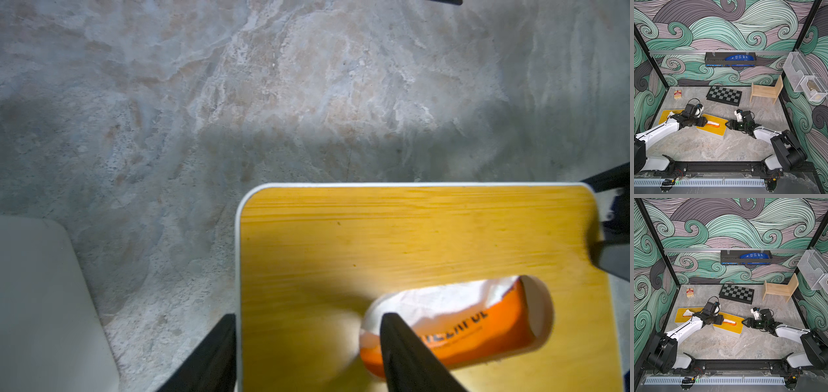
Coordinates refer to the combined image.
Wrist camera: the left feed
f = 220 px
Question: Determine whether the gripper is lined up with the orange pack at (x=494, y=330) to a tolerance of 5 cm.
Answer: Nope.

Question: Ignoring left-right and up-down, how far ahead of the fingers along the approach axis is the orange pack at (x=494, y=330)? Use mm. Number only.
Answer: 11

